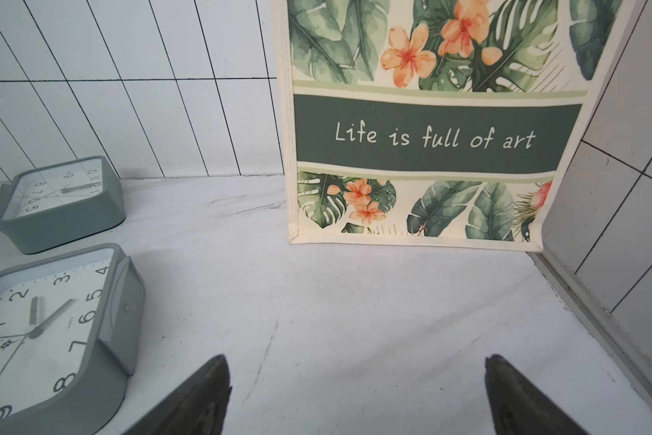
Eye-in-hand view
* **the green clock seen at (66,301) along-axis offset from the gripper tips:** 0.098 m
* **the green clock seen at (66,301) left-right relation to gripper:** Left
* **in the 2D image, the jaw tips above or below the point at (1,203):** Below
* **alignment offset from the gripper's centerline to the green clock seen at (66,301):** 0.238 m to the left; 0.063 m down
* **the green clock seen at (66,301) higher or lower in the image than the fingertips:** Higher
